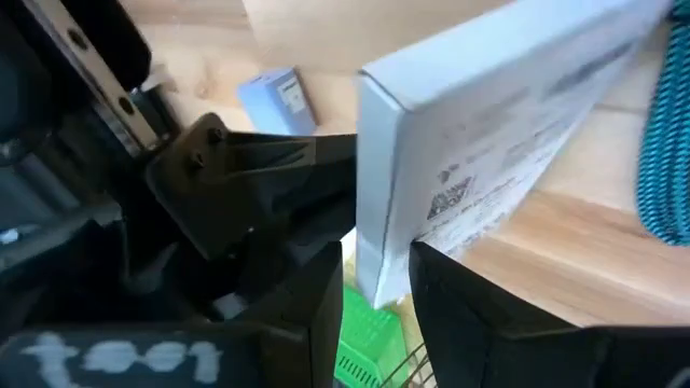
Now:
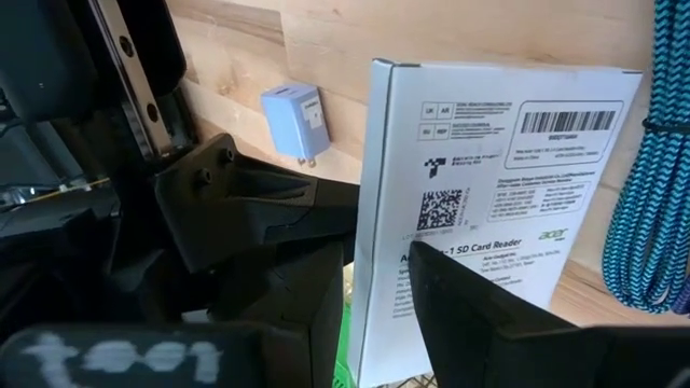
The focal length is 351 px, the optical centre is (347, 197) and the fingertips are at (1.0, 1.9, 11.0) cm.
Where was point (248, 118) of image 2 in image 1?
[231, 115]
